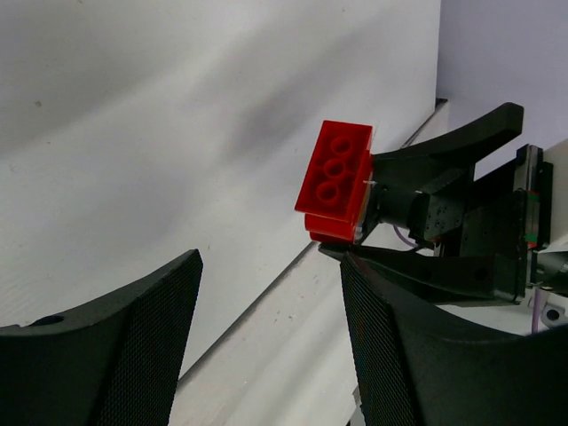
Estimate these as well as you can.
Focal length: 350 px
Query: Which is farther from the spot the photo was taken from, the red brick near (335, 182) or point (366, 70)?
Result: Point (366, 70)
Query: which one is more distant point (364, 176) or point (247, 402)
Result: Point (247, 402)
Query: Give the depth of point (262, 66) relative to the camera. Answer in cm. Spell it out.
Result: Thirty-two centimetres
